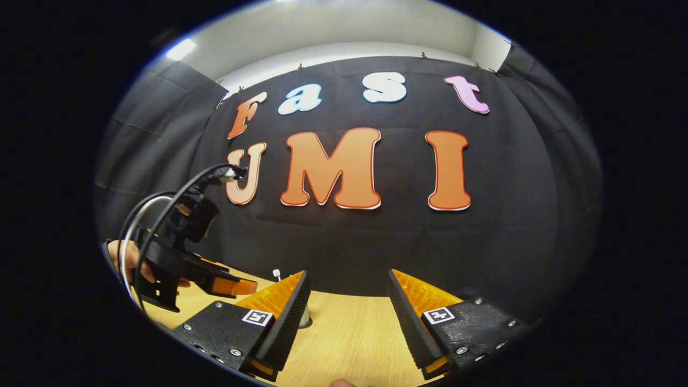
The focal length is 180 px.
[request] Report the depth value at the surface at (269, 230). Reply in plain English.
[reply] The surface at (269, 230) has a depth from the camera of 0.612 m.
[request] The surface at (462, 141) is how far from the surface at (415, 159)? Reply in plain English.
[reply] The straight-line distance between the surface at (415, 159) and the surface at (462, 141) is 0.200 m.
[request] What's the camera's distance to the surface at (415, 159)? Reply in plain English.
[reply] The z-distance from the camera to the surface at (415, 159) is 0.488 m.
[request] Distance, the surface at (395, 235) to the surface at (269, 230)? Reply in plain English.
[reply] The Euclidean distance from the surface at (395, 235) to the surface at (269, 230) measures 0.463 m.
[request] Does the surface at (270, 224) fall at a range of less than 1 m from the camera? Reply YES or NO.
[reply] YES
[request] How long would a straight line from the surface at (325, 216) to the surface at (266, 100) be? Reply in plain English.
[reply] In the real scene, the surface at (325, 216) and the surface at (266, 100) are separated by 0.772 m, point to point.
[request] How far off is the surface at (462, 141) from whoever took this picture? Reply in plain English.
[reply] Measured from the camera, the surface at (462, 141) is 0.448 m away.
